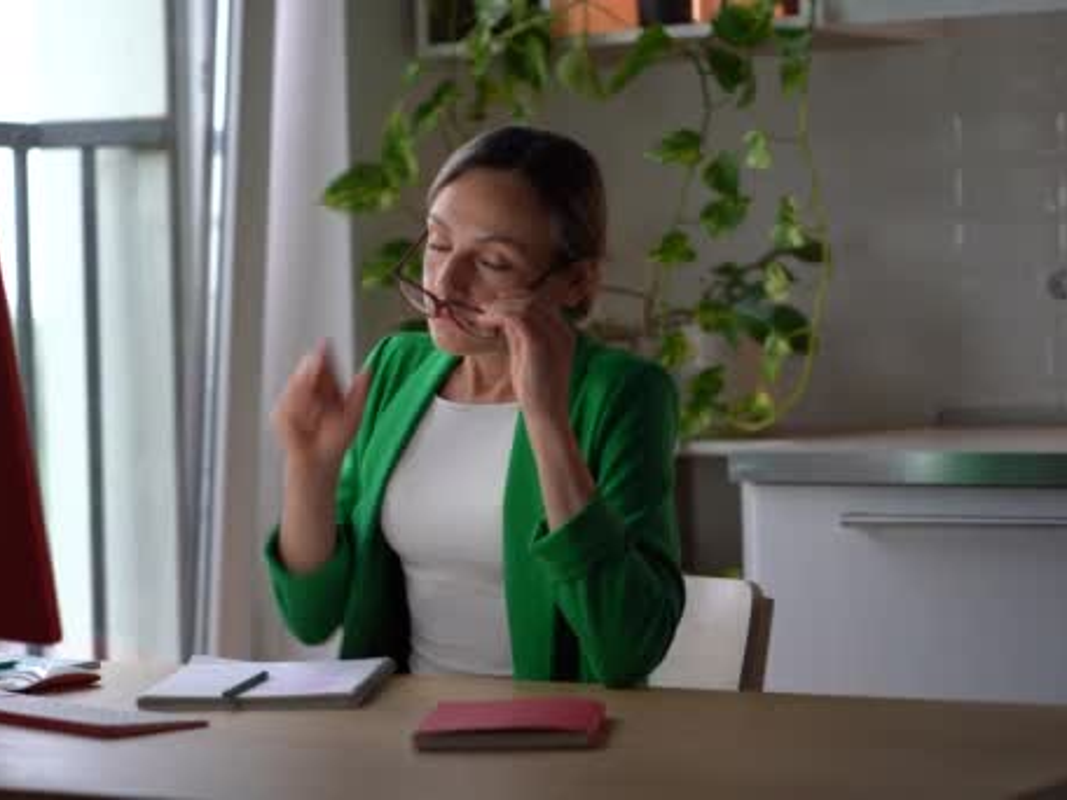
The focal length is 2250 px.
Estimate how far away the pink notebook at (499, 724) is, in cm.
204.1
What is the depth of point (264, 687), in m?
2.334
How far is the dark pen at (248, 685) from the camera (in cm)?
233.3
